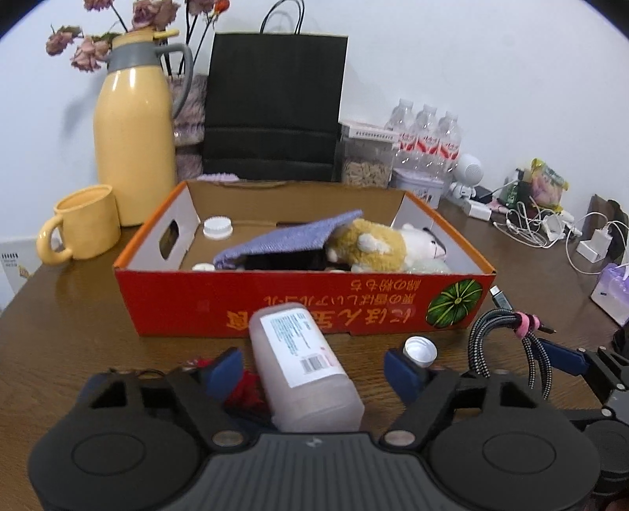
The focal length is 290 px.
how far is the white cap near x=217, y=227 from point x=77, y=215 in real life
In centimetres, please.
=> 19.6 centimetres
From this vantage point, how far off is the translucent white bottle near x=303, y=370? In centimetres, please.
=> 14.1 centimetres
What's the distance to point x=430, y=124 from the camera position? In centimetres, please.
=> 57.3 centimetres
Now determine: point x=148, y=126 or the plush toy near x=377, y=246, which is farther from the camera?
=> point x=148, y=126
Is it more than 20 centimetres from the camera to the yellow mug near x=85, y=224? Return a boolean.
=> true
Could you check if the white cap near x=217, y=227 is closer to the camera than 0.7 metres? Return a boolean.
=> true
